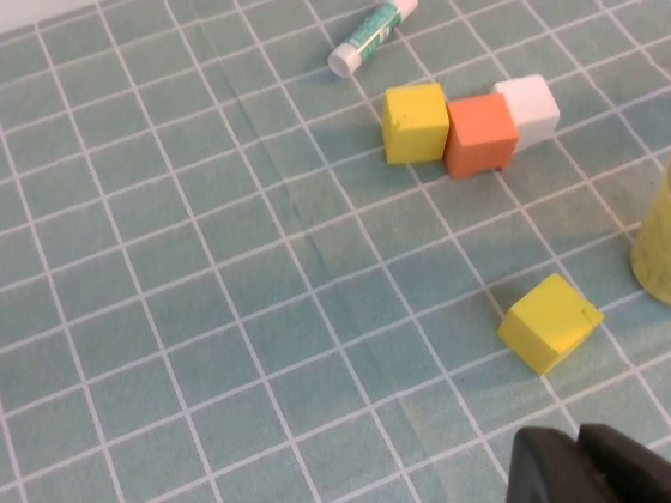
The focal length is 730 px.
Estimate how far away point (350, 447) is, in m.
0.391
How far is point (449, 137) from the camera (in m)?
0.446
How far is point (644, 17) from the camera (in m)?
0.526
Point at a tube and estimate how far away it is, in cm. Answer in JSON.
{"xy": [370, 37], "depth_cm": 49.8}
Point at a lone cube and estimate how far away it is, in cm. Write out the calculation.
Pixel: (548, 323)
Edges: (516, 354), (578, 292)
Size in pixels = sqrt((578 - 516)^2 + (354 - 292)^2) = 88 px
Physical size ≈ 4.7 cm
Depth = focal length * physical size / size in pixels = 730 * 4.7 / 88 = 39.0 cm
